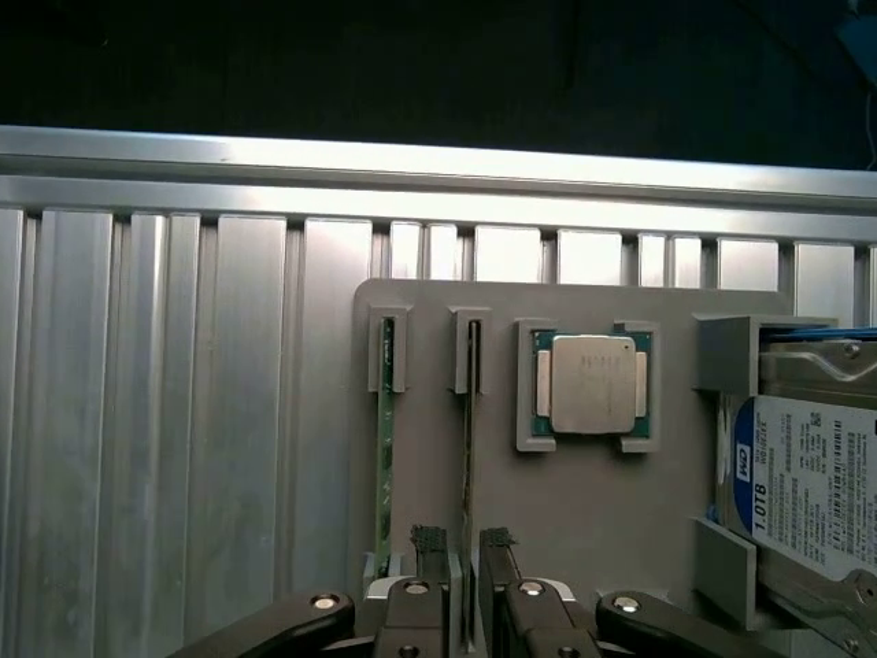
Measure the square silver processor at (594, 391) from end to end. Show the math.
Physical span ≈ 4.2 cm
Edge pixels: (594, 336), (594, 433)
Span in pixels = 433 - 336 = 97 px
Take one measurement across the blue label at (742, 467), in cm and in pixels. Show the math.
Physical span ≈ 5.0 cm
Edge pixels: (741, 521), (744, 403)
Span in pixels = sqrt((744 - 741)^2 + (521 - 403)^2) = 118 px
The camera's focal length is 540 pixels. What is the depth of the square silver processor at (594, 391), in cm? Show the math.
Depth = focal length * physical span / span in pixels = 540 * 4.2 / 97 = 23.4 cm
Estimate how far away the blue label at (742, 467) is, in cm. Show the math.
Depth = focal length * physical span / span in pixels = 540 * 5.0 / 118 = 22.9 cm
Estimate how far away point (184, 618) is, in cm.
24.3
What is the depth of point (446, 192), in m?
0.258
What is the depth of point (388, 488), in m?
0.234
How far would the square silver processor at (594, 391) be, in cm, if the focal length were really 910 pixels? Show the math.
Depth = focal length * physical span / span in pixels = 910 * 4.2 / 97 = 39.4 cm
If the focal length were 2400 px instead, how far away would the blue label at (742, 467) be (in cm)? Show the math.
Depth = focal length * physical span / span in pixels = 2400 * 5.0 / 118 = 101.7 cm
